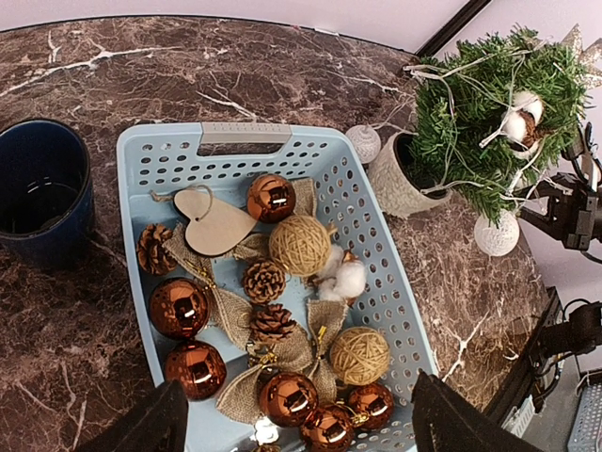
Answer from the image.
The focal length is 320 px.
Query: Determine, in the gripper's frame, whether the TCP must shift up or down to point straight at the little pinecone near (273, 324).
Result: down
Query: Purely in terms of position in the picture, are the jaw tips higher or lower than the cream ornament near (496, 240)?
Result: lower
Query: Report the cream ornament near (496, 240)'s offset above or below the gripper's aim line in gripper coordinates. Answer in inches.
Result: down by 1.5 in
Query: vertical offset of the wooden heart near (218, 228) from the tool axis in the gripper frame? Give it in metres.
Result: down by 0.025 m
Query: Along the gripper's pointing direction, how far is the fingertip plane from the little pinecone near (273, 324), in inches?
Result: 5.1 in
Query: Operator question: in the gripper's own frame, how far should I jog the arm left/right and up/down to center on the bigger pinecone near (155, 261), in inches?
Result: left by 4.1 in, down by 1.1 in
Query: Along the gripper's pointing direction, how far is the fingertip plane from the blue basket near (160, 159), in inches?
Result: 6.8 in
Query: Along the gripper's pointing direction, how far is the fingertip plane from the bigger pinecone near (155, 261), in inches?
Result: 5.2 in
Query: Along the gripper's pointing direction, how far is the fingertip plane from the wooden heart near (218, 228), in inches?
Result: 7.3 in
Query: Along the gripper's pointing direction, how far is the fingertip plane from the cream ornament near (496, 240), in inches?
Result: 7.3 in
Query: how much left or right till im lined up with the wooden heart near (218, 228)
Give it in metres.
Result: left by 0.067 m
